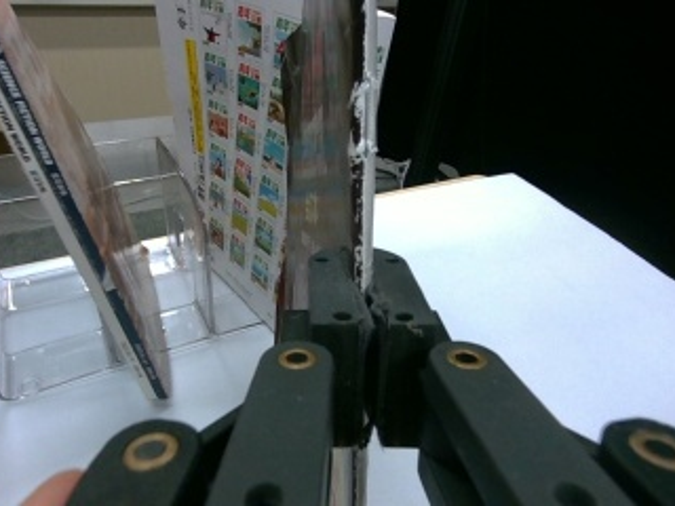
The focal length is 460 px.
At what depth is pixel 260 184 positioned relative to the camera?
346 millimetres

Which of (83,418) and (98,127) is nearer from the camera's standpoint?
(83,418)

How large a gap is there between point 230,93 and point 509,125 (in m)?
1.32

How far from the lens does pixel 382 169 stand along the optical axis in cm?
210.4

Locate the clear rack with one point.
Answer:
[26, 317]

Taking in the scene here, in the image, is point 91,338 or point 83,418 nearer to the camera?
point 83,418

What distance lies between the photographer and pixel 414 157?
1.77 meters

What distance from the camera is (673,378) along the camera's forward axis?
0.42 metres

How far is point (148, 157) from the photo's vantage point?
0.41m

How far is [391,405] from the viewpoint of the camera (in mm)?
82

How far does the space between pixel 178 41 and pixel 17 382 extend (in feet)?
0.92

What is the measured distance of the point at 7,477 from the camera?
10.92 inches

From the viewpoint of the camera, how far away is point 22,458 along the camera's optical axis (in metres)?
0.29

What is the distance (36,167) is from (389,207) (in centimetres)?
44.1

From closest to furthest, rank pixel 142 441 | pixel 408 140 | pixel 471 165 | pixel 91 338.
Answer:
pixel 142 441, pixel 91 338, pixel 471 165, pixel 408 140

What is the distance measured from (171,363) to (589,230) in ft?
1.76

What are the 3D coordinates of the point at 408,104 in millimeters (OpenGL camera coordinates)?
(266, 565, -1751)

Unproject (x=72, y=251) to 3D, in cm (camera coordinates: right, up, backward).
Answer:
(-13.8, 0.1, -23.1)
